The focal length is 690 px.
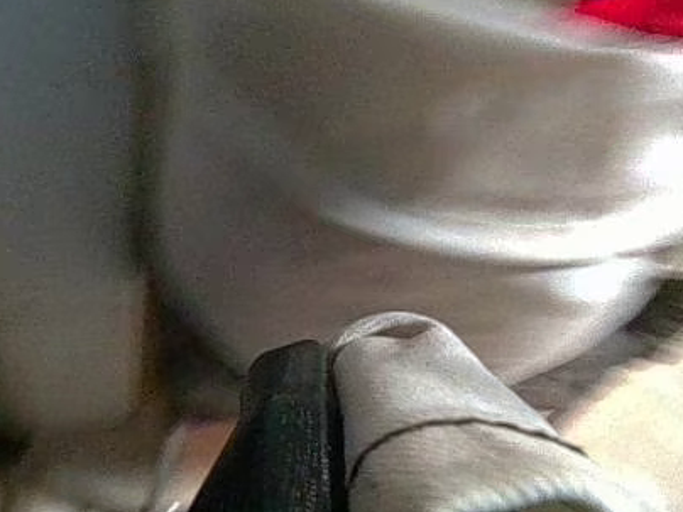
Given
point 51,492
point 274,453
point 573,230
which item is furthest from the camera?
point 51,492

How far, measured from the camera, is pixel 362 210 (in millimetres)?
333

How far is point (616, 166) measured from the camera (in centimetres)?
31.3

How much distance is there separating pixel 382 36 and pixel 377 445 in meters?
0.233

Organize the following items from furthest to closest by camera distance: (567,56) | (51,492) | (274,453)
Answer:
1. (51,492)
2. (567,56)
3. (274,453)

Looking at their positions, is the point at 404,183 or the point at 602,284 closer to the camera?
the point at 404,183

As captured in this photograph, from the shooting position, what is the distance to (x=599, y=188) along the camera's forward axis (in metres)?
0.325

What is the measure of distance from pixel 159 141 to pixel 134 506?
1.887 ft

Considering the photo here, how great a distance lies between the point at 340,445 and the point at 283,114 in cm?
26.6

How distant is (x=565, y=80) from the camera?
0.276 m

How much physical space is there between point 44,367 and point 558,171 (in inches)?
26.40

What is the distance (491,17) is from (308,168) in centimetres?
10.7

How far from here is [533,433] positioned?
67 millimetres

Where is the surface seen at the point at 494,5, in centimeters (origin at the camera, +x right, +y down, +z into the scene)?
(5.5, -9.0, 26.4)

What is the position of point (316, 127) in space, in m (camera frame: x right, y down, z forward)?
(-0.012, -0.057, 0.316)

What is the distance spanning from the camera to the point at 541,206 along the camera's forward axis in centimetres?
32.9

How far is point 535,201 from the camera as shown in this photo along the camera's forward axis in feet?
1.071

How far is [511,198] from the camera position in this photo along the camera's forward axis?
0.324 m

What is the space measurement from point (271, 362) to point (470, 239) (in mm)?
262

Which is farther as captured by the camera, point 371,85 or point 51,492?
point 51,492

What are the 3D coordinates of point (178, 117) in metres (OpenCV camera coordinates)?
(-0.090, -0.076, 0.380)

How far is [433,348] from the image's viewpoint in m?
0.088

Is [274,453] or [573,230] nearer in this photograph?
[274,453]
